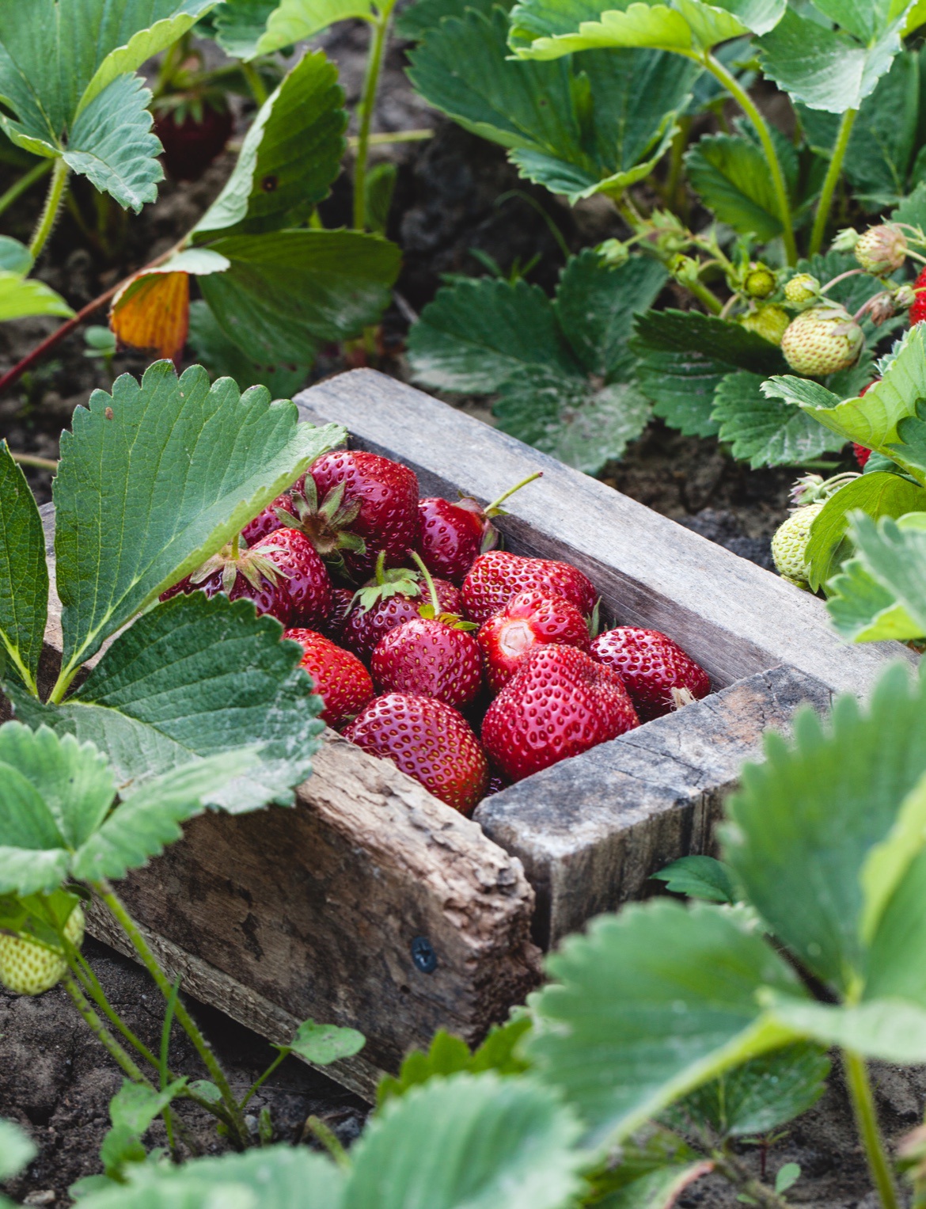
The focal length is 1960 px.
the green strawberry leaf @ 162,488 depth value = 49.5 centimeters.
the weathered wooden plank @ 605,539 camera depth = 55.7 centimeters.
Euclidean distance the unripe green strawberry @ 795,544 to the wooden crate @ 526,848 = 14.0 centimeters.
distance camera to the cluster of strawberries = 51.1 centimeters.
